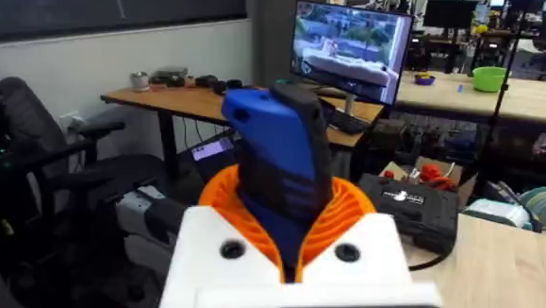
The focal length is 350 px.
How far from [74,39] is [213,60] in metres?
1.260

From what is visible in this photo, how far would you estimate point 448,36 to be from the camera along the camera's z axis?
4678 millimetres

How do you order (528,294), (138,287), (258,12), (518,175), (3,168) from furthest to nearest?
(258,12)
(518,175)
(138,287)
(3,168)
(528,294)

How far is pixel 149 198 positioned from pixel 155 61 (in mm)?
2289

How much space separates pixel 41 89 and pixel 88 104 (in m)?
0.288

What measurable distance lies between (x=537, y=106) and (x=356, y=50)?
4.095ft

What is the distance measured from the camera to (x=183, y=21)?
2.762 meters

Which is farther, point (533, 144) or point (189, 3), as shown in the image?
point (189, 3)

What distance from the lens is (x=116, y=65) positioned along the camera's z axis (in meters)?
2.325

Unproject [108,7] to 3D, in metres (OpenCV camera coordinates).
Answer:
(-1.051, -0.942, 2.221)

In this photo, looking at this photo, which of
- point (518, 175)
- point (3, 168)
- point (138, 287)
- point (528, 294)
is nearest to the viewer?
point (528, 294)

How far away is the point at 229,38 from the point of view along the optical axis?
326.2cm

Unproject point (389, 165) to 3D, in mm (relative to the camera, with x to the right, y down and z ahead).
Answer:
(401, 40, 1175)

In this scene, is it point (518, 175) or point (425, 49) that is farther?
point (425, 49)

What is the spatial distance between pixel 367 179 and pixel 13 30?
1.980 meters

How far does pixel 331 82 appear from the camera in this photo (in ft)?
5.472

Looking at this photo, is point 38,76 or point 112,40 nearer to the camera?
point 38,76

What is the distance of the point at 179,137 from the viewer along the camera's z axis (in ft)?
9.747

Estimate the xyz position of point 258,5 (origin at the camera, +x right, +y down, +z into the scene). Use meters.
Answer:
(-0.138, -1.462, 3.383)

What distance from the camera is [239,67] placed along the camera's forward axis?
11.428 ft

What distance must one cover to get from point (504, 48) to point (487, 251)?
277.5 centimetres

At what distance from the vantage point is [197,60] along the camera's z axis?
2954 millimetres

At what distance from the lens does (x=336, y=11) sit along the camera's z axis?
1.532 m
